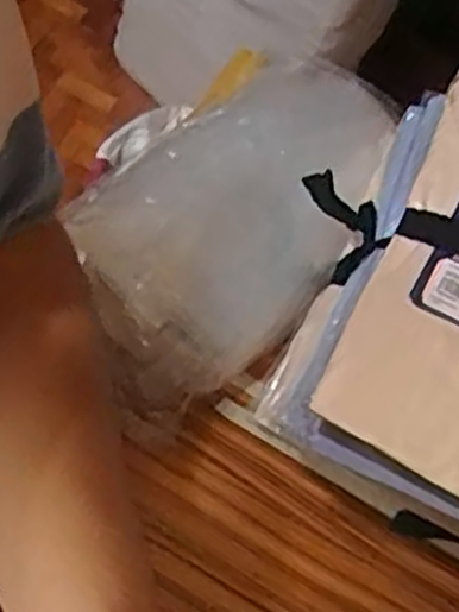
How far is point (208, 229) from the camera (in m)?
0.583
